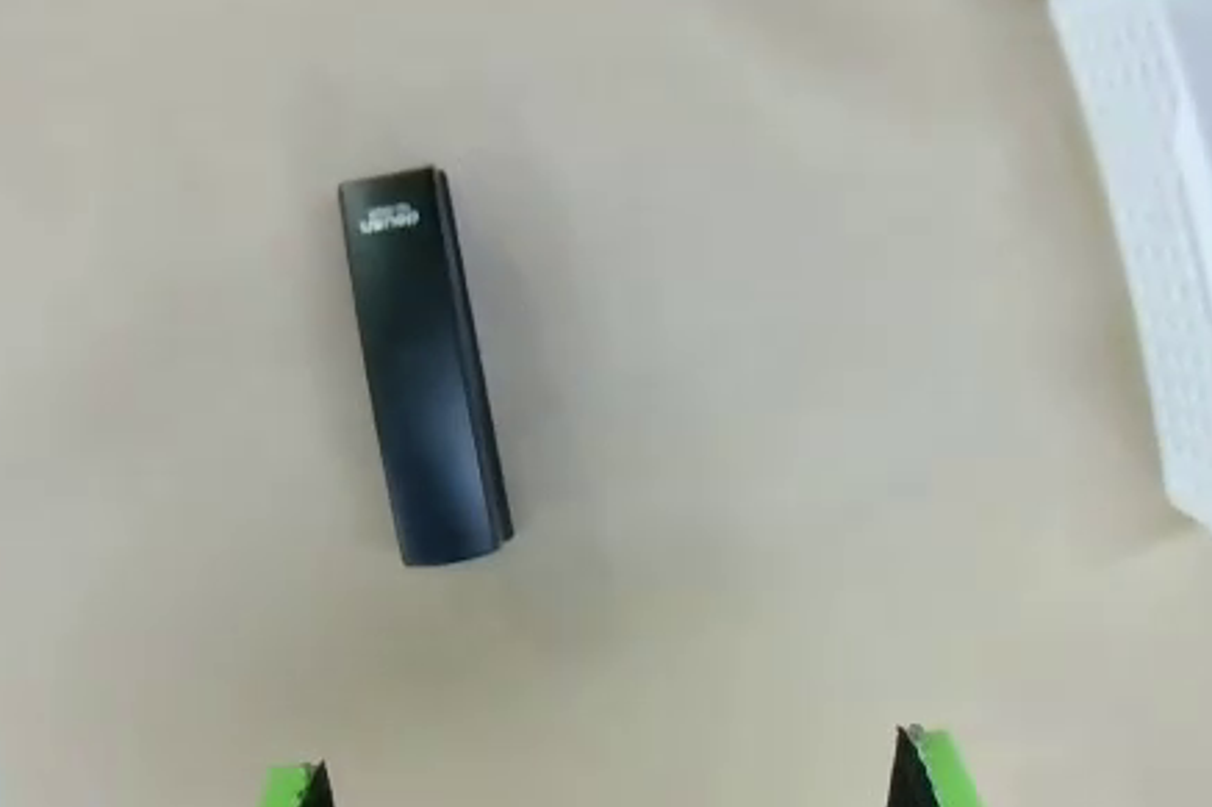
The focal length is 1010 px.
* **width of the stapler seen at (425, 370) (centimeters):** 3.2
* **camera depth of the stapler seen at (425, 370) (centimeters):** 27.3
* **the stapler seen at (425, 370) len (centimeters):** 10.9
